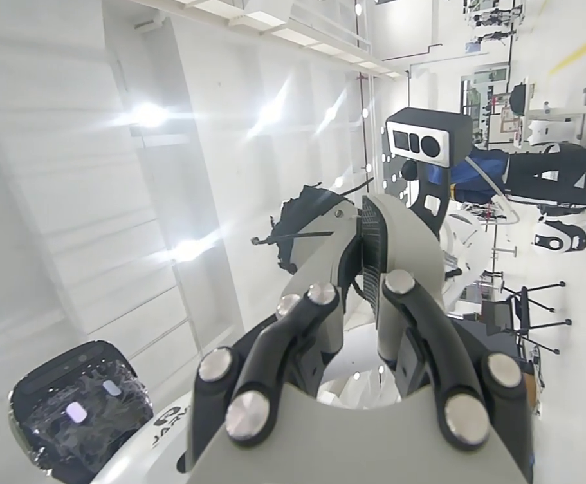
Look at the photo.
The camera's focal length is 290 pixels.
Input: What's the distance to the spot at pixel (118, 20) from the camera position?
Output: 3.58 metres
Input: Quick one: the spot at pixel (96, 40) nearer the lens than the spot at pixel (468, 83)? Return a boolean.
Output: true
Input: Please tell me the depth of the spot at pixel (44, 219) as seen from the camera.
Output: 3.02 metres
